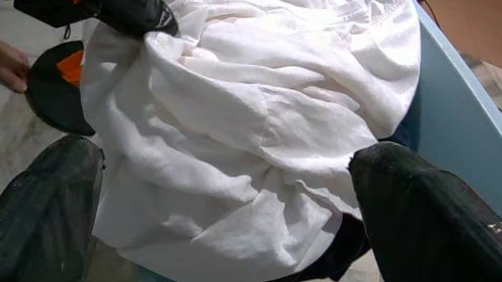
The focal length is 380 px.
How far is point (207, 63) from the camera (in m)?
0.26
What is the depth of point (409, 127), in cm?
43.9
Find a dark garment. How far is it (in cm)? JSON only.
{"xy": [433, 232], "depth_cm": 6.9}
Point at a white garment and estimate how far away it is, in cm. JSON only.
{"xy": [231, 123], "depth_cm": 24.1}
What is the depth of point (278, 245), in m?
0.26
